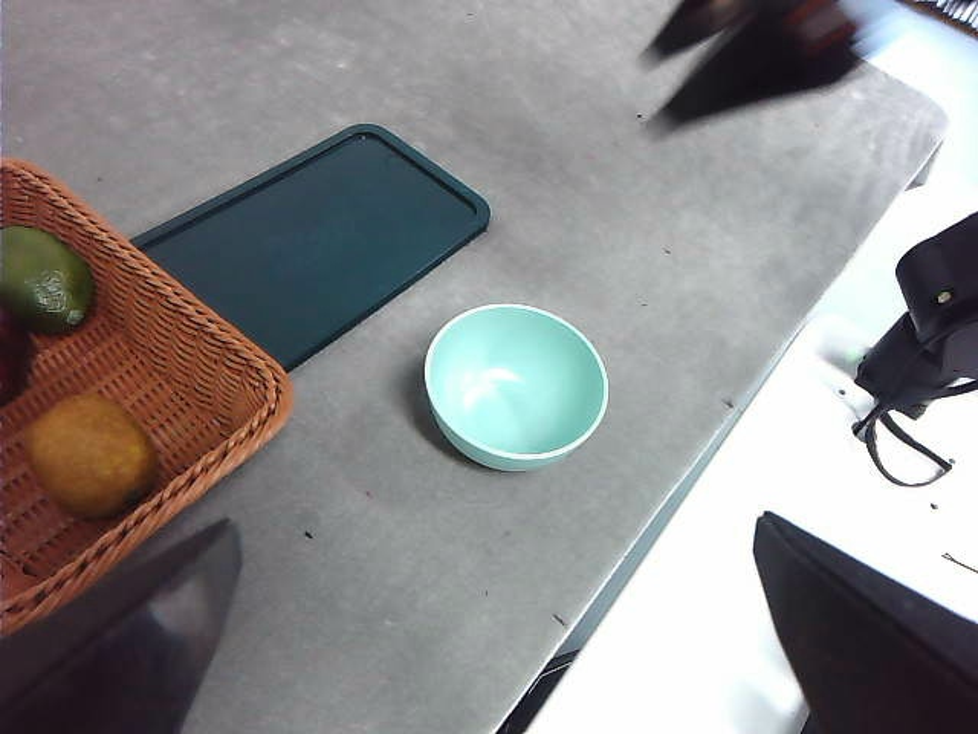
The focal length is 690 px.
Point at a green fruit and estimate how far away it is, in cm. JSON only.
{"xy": [46, 282], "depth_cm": 42.0}
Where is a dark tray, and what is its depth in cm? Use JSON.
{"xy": [297, 253], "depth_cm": 54.1}
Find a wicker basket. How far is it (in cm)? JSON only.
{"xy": [208, 396], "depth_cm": 43.6}
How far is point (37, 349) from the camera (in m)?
0.445
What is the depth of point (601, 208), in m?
0.640
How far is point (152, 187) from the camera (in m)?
0.559
